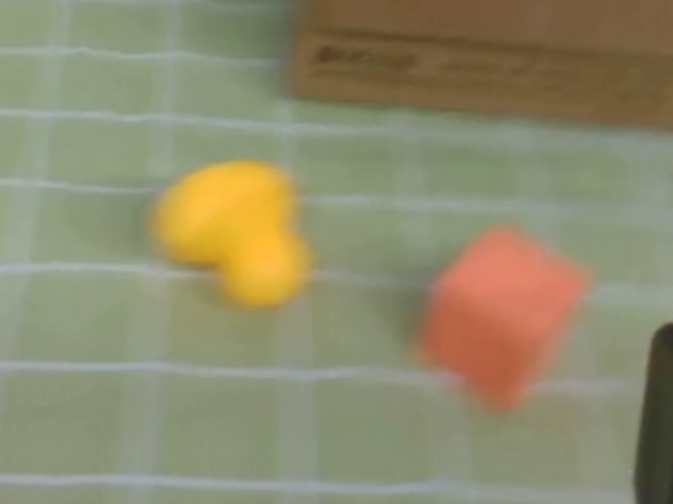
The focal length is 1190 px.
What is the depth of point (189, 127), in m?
0.470
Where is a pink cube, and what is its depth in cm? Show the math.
Pixel: (505, 301)
Edges: (457, 374), (541, 248)
Span in pixels = √((541 − 457)² + (374 − 248)²) = 151 px
True span ≈ 5.0 cm
Depth = focal length × true span / span in pixels = 1190 × 5.0 / 151 = 39.4 cm
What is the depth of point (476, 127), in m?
0.485
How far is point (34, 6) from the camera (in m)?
0.522
